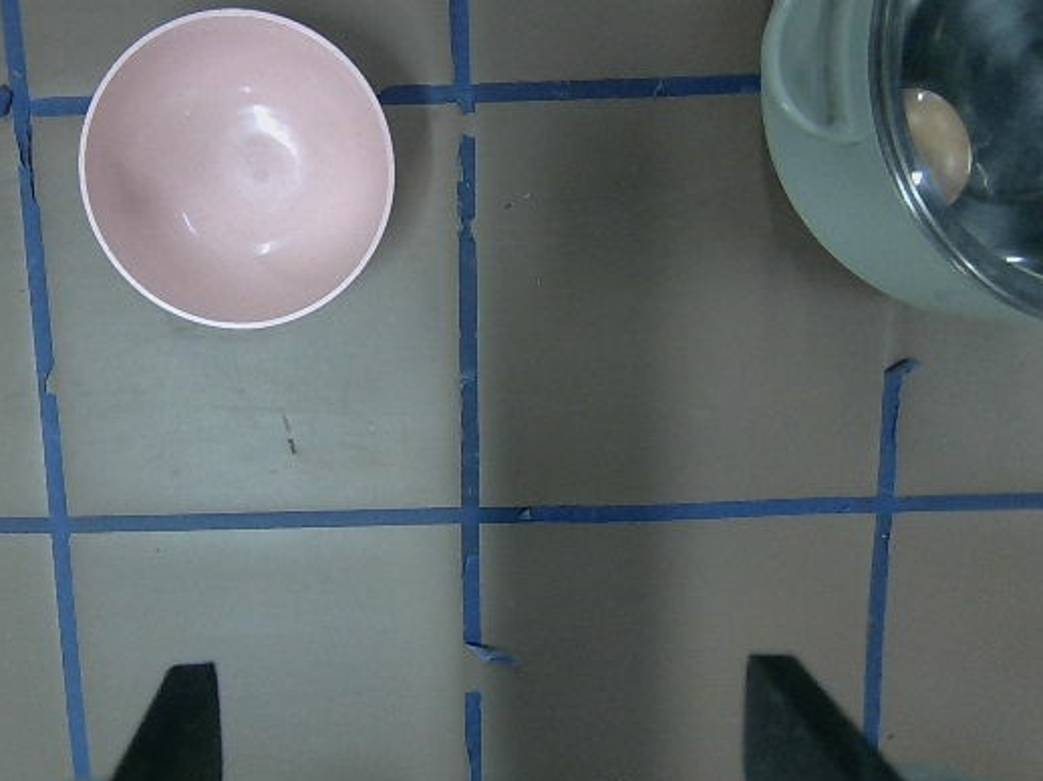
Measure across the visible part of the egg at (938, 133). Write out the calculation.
Physical size: about 5.1 cm
Opposite edges: (924, 89), (959, 194)
Size in the image = sqrt((959 - 924)^2 + (194 - 89)^2) = 111 px
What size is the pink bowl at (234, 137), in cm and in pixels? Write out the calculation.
Physical size: about 14.8 cm
Opposite edges: (236, 11), (236, 327)
Size in the image = 327 - 11 = 316 px
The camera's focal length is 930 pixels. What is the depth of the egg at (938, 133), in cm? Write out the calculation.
Depth = focal length * physical size / size in the image = 930 * 5.1 / 111 = 42.7 cm
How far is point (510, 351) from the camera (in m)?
0.521
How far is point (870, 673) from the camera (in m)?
0.554
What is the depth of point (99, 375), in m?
0.525
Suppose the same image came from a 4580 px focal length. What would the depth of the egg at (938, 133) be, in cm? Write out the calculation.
Depth = focal length * physical size / size in the image = 4580 * 5.1 / 111 = 210.4 cm
